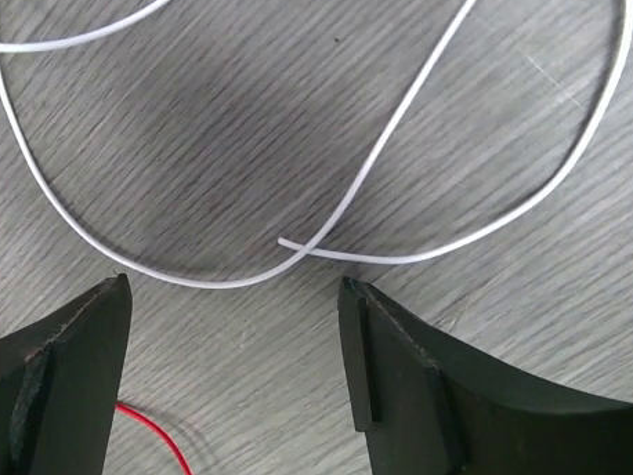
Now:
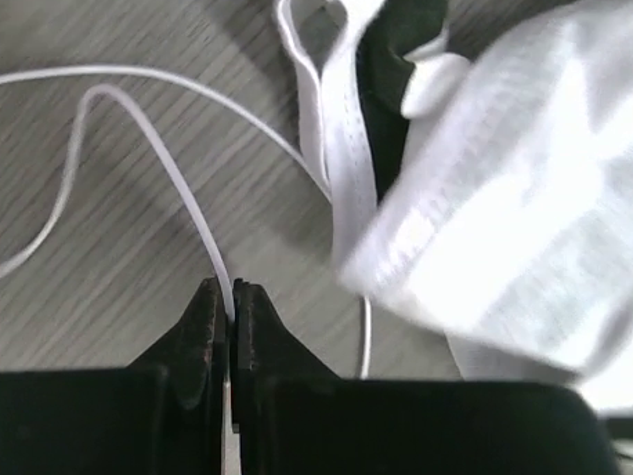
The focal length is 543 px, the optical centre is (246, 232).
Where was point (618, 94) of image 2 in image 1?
out of view
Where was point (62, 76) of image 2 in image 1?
out of view
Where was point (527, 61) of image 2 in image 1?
out of view
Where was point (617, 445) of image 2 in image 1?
on the gripper
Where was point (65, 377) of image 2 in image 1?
on the gripper
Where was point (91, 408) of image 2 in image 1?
on the gripper
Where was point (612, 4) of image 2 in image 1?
out of view
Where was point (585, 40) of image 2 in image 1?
out of view
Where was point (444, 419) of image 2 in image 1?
on the gripper
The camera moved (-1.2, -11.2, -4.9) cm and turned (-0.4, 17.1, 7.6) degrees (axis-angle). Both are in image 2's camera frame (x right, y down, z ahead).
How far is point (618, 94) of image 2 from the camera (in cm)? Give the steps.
Same point in image 1: out of view, so can't triangulate
Depth by eye ≈ 10.8 cm
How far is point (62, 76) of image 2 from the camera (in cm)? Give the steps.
Same point in image 1: out of view, so can't triangulate
Depth by eye ≈ 14.2 cm
